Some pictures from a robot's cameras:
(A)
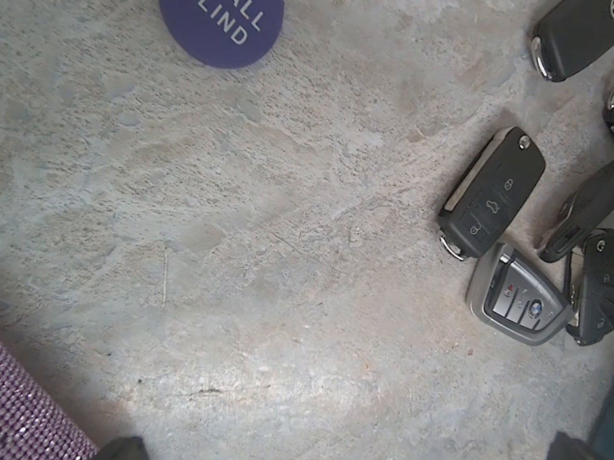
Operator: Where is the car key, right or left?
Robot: right
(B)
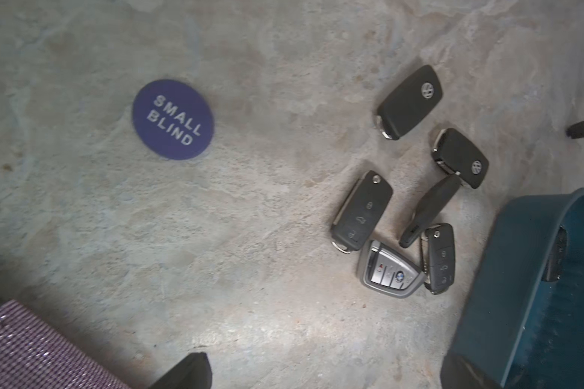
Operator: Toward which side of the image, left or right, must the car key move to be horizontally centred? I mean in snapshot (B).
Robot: left
